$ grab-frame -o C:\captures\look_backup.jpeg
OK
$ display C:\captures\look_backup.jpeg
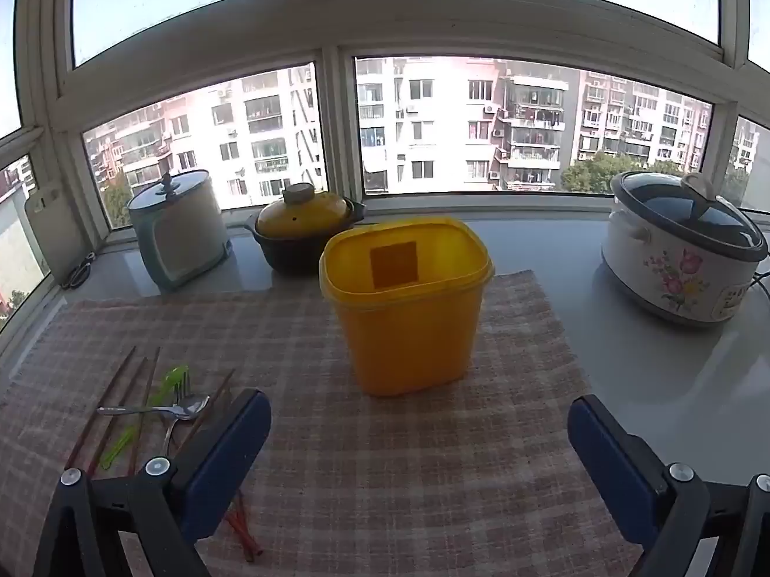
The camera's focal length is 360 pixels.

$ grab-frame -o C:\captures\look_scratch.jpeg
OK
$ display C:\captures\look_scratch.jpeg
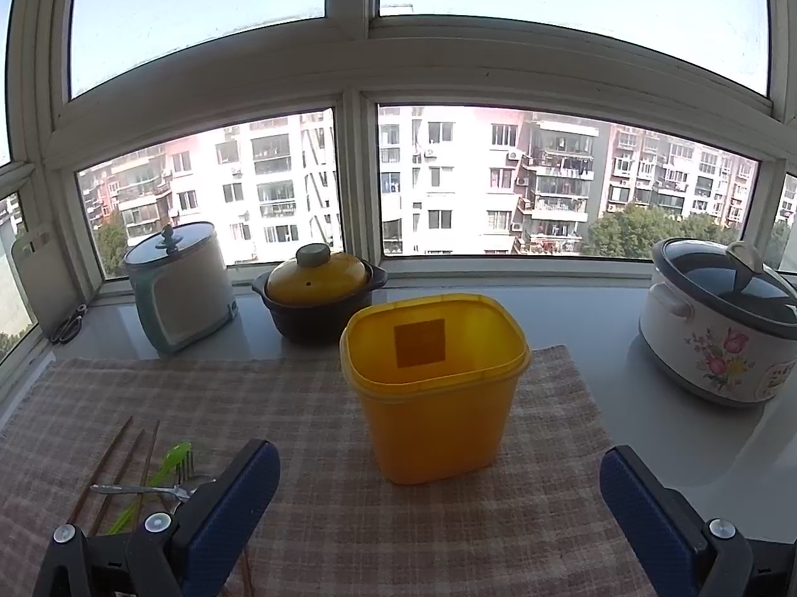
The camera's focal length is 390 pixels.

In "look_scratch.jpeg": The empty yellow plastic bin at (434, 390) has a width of 13.1 centimeters.
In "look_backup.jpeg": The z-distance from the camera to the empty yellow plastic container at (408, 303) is 27.5 centimeters.
